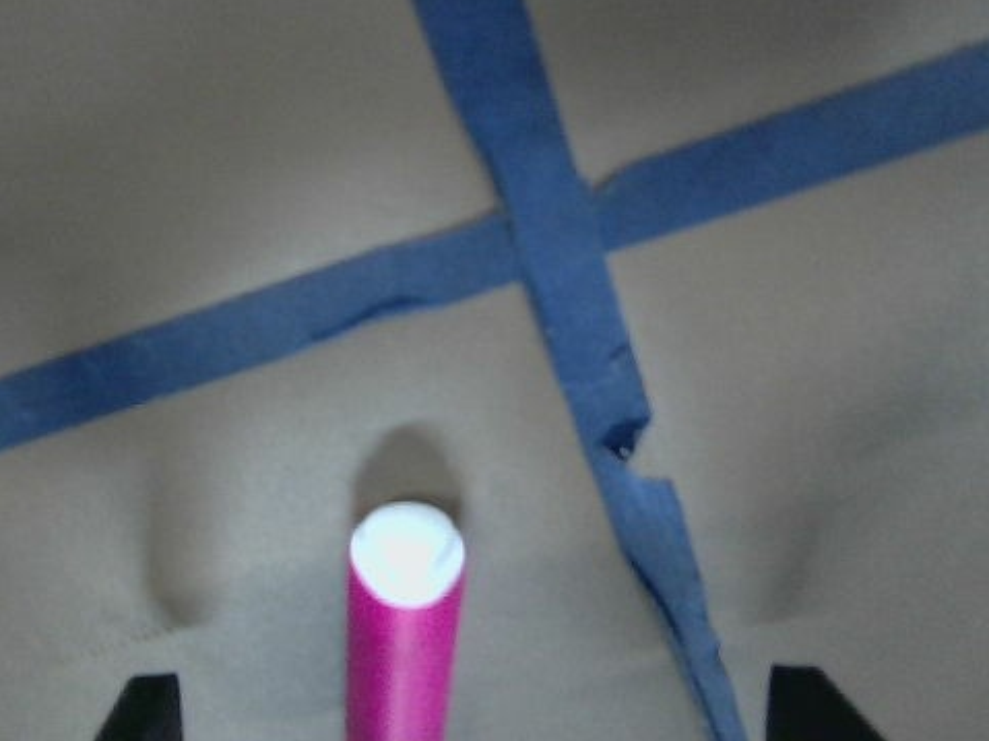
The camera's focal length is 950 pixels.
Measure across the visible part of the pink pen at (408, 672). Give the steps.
Real size ≈ 1.6 cm
Opposite edges: (347, 671), (450, 673)
Size in the image = √((450 - 347)² + (673 - 671)²) = 103 px
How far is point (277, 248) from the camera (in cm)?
10.8
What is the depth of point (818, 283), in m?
0.113
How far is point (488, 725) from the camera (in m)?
0.162
